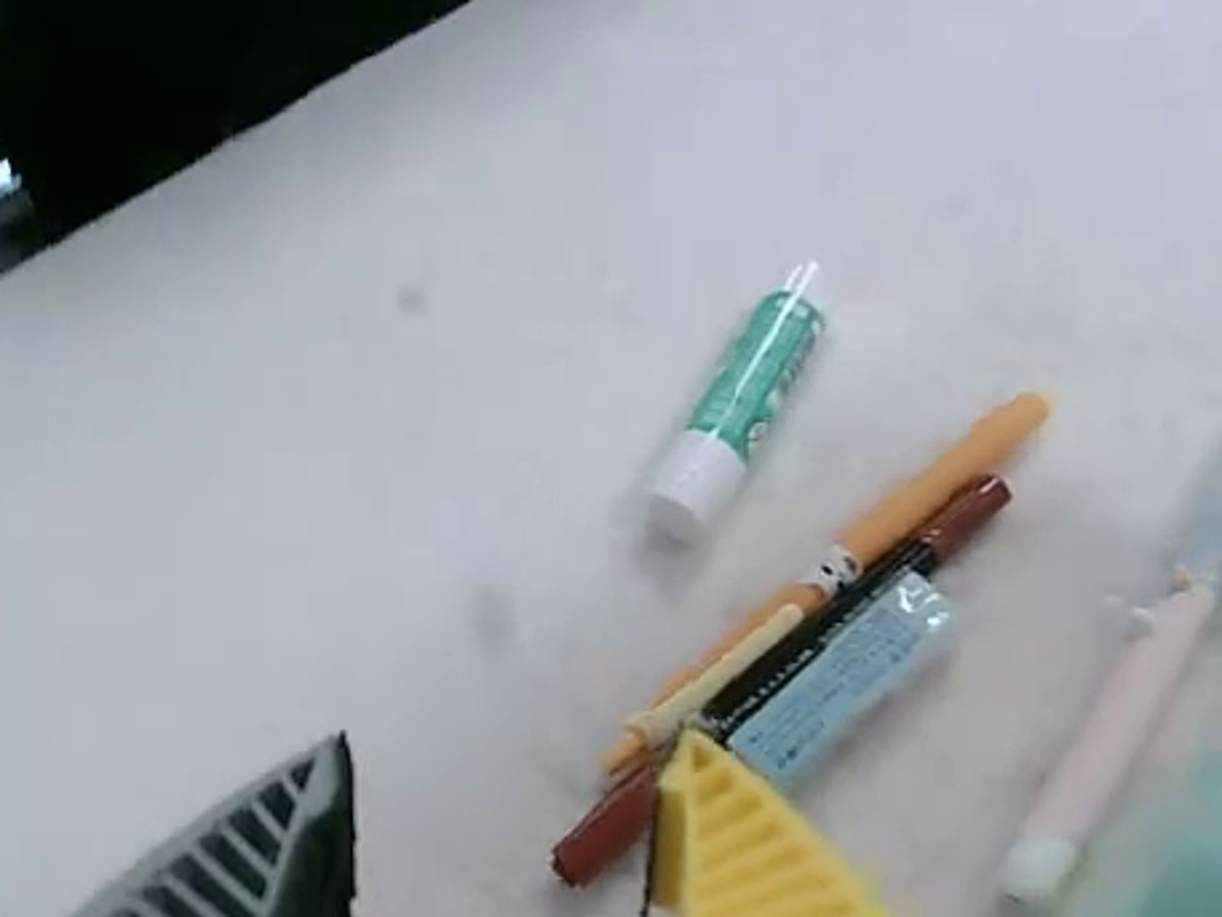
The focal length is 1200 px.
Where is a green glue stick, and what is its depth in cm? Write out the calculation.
Position in the image: (699, 474)
Opposite edges: (713, 382), (773, 417)
Size in pixels = √((773 - 713)² + (417 - 382)²) = 69 px
True size ≈ 1.8 cm
Depth = focal length · true size / size in pixels = 1200 · 1.8 / 69 = 31.3 cm
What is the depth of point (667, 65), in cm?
39.6
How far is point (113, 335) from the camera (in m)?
0.413
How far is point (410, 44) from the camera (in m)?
0.441
